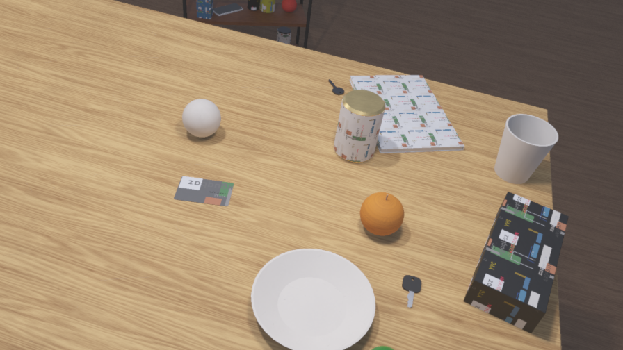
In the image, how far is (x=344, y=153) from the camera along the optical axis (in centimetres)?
96.7

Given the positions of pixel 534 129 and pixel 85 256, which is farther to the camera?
pixel 534 129

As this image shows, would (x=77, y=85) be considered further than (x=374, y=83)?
No

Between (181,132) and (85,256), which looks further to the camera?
(181,132)

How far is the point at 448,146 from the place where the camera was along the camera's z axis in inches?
40.38

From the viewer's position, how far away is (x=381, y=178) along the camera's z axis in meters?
0.95

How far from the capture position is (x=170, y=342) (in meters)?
0.69

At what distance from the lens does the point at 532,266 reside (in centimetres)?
77.7

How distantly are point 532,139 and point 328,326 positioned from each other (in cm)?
52.7

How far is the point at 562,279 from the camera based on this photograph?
2.07 meters

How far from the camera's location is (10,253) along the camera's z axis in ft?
2.48

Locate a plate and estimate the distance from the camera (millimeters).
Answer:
[313, 301], 749 millimeters

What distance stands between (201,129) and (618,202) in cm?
215.2

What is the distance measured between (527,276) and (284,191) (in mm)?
387

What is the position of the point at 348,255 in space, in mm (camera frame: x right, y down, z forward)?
(54, 119, 820)

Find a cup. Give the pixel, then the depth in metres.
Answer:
(521, 153), 0.930 metres

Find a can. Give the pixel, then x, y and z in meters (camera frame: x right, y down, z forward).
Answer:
(359, 125), at (0.079, -0.083, 0.918)

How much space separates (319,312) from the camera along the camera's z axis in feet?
2.42

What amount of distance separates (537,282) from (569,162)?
81.61 inches

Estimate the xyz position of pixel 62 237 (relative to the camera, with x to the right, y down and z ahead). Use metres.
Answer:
(-0.354, 0.089, 0.784)

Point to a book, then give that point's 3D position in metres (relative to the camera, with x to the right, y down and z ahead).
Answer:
[409,115], at (0.193, -0.117, 1.085)
